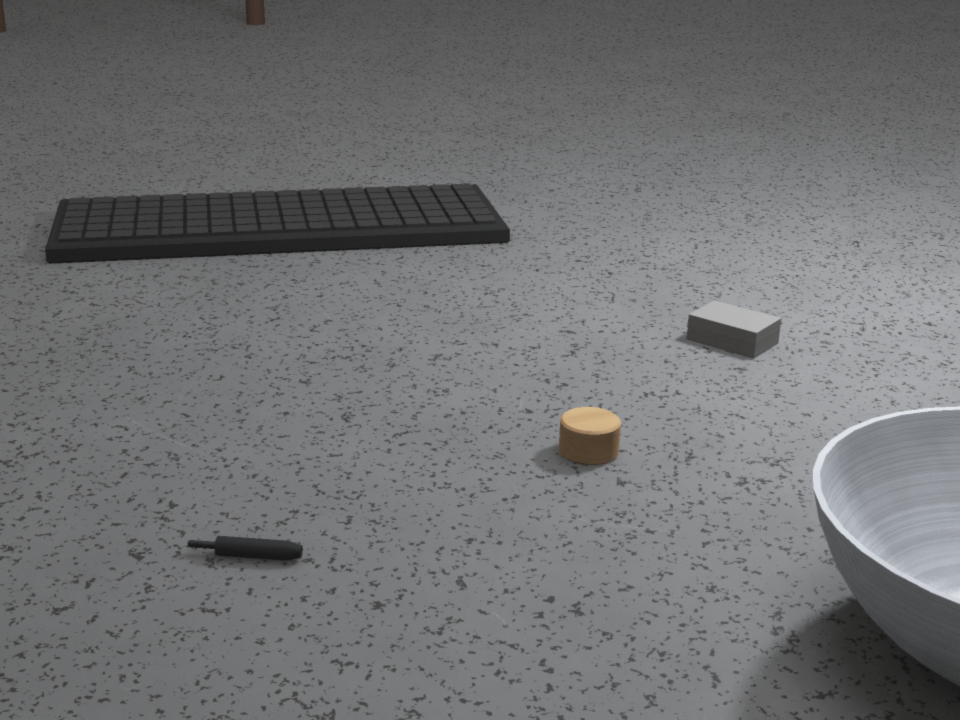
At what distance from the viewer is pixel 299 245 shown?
3.371 feet

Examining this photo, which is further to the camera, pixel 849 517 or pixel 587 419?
pixel 587 419

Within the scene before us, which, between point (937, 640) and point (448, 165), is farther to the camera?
point (448, 165)

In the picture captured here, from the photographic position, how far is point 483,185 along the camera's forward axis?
4.001ft

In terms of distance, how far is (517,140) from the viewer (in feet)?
4.533

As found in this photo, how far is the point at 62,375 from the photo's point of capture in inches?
31.78

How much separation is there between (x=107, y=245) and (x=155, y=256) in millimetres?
36

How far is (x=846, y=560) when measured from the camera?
1.706ft

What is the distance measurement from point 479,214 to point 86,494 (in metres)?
0.490

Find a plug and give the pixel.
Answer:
[251, 548]

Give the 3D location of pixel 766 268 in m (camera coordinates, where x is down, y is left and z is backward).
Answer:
(-0.071, -0.221, -1.019)

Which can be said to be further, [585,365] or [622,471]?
[585,365]

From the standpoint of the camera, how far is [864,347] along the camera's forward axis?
87.4 centimetres

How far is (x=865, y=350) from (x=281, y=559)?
0.442 meters

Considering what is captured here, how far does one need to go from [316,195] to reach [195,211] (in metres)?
0.106

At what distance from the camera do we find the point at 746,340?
85.2 centimetres

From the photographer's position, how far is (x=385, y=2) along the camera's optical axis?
2276mm

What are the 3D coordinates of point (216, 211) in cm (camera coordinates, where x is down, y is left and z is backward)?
(-12.1, 21.4, -107.1)

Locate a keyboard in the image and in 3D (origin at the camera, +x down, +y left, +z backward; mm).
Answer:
(271, 222), at (-109, 165, -1046)
